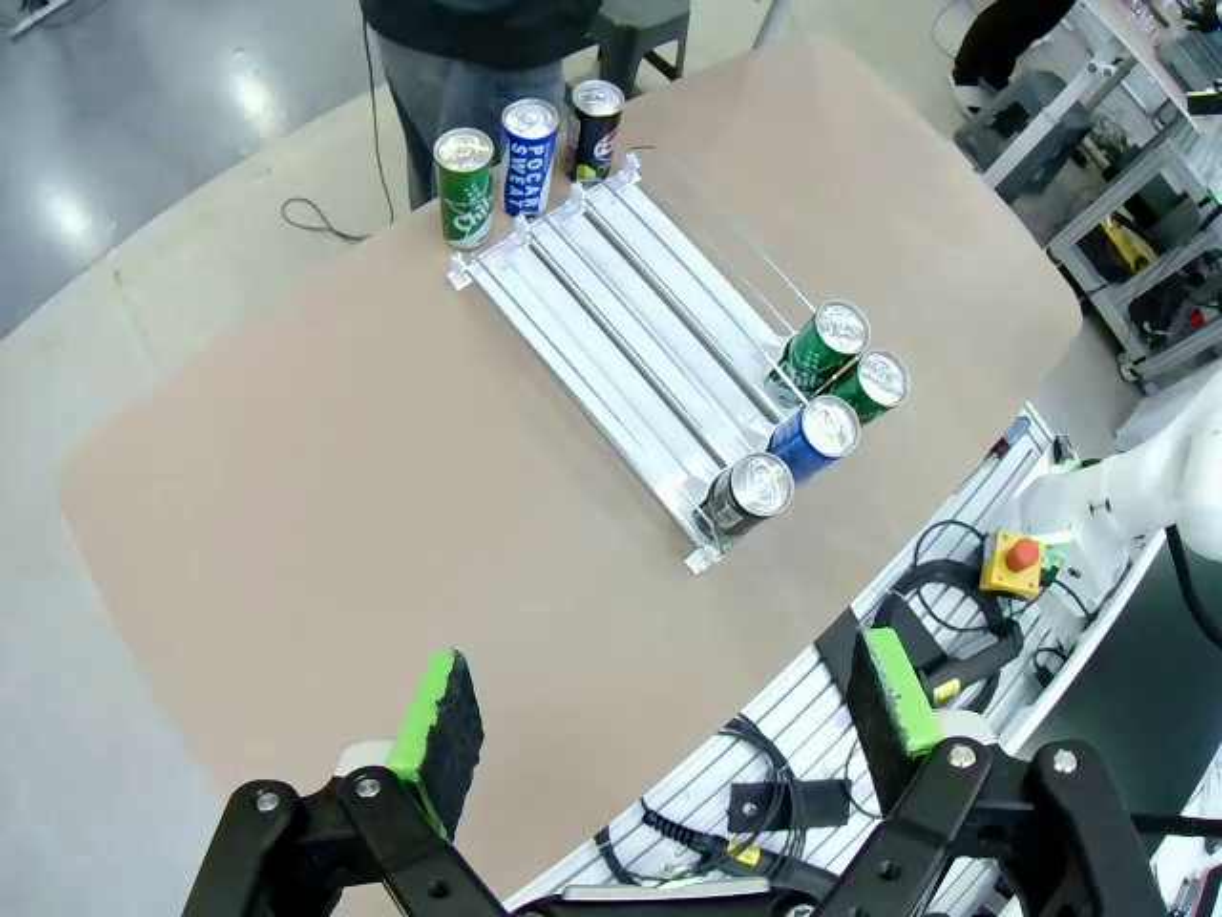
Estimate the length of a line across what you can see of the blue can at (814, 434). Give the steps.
Real size: about 4.7 cm
Endpoints: (798, 412), (833, 460)
Size in pixels = sqrt((833 - 798)^2 + (460 - 412)^2) = 59 px
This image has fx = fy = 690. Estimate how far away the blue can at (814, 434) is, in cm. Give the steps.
Depth = focal length * real size / size in pixels = 690 * 4.7 / 59 = 55.0 cm
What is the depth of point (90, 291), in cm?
146.9
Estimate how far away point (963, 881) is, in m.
0.720
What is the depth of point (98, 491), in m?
0.556
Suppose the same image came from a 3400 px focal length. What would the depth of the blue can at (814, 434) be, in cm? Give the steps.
Depth = focal length * real size / size in pixels = 3400 * 4.7 / 59 = 270.8 cm
